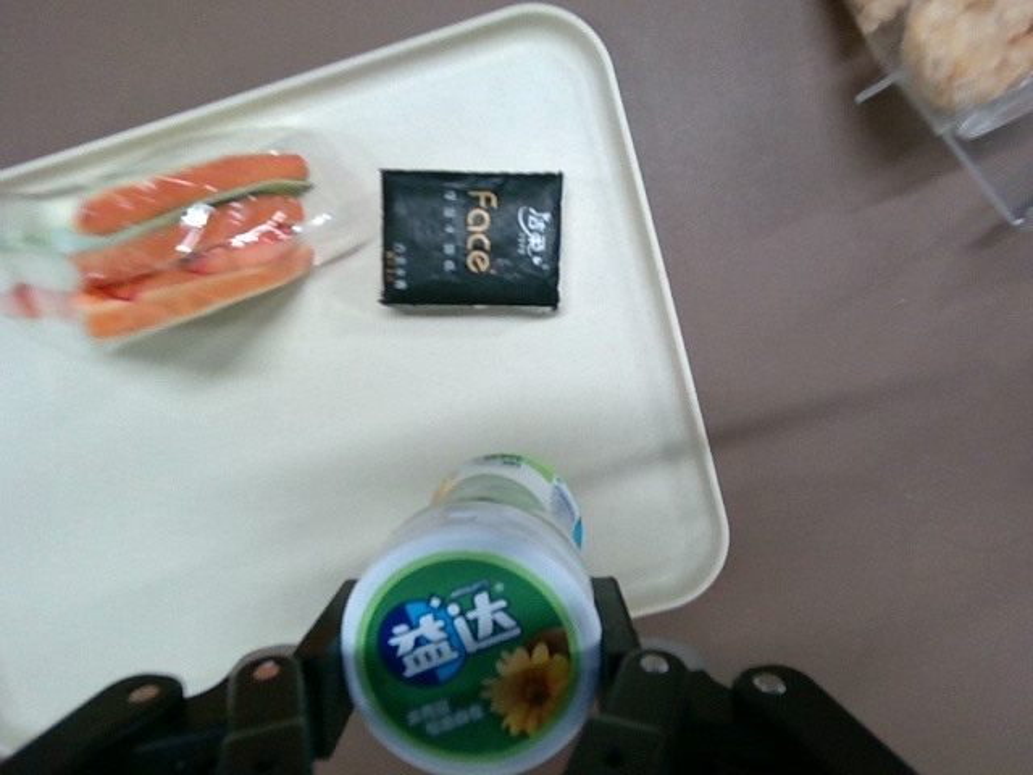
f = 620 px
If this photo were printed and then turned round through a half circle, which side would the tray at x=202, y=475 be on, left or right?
Right.
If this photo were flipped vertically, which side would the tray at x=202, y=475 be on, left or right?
Left.
